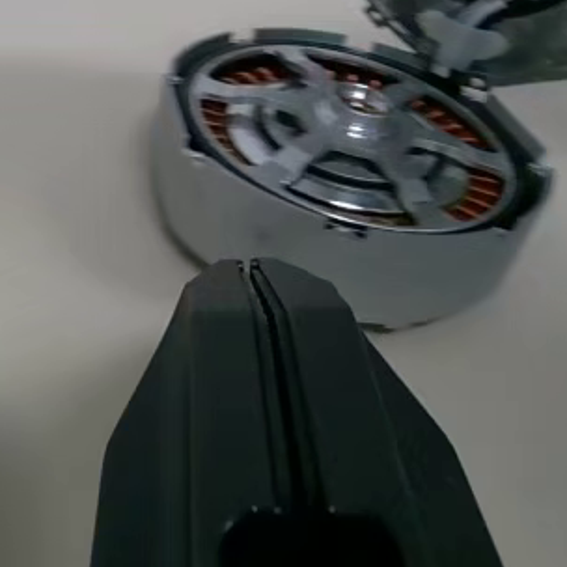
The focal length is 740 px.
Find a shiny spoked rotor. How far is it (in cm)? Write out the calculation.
Position in the image: (334, 129)
Endpoints: (187, 82), (513, 190)
Apparent span = √((513 − 187)² + (190 − 82)²) = 343 px
Physical span ≈ 7.5 cm
Depth = focal length × physical span / apparent span = 740 × 7.5 / 343 = 16.2 cm
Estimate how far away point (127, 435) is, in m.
0.070
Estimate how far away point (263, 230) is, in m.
0.147
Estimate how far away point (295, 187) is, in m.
0.148
